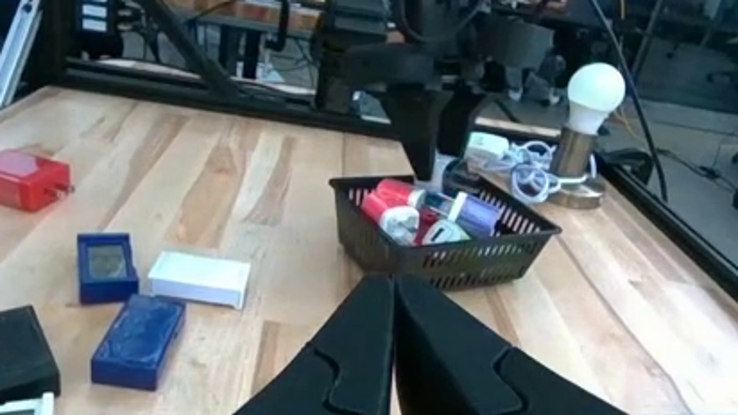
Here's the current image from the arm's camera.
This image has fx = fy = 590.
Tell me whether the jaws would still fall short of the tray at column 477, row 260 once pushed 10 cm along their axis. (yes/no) yes
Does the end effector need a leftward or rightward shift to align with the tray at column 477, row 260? Hmm, right.
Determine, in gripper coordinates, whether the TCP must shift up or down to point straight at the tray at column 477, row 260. Move down.
